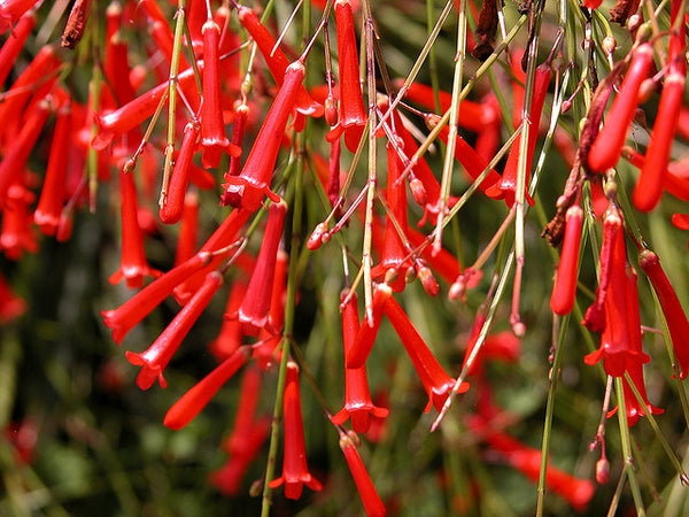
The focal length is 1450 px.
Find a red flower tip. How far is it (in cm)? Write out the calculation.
Pixel: (294, 442)
Opposite edges: (291, 361), (296, 498)
Apparent size = √((296 − 291)² + (498 − 361)²) = 137 px
True size ≈ 2.5 cm
Depth = focal length × true size ÷ apparent size = 1450 × 2.5 ÷ 137 = 26.5 cm
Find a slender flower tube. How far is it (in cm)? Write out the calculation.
Pixel: (395, 226)
Opposite edges: (392, 144), (394, 291)
Apparent size = √((394 − 392)² + (291 − 144)²) = 147 px
True size ≈ 2.3 cm
Depth = focal length × true size ÷ apparent size = 1450 × 2.3 ÷ 147 = 22.7 cm
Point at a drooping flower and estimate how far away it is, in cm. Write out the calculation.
Pixel: (264, 148)
Opposite edges: (239, 207), (300, 62)
Apparent size = √((300 − 239)² + (207 − 62)²) = 157 px
True size ≈ 2.4 cm
Depth = focal length × true size ÷ apparent size = 1450 × 2.4 ÷ 157 = 22.2 cm
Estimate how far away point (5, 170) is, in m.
0.28
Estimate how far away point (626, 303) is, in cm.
21.1
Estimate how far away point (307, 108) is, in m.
0.23
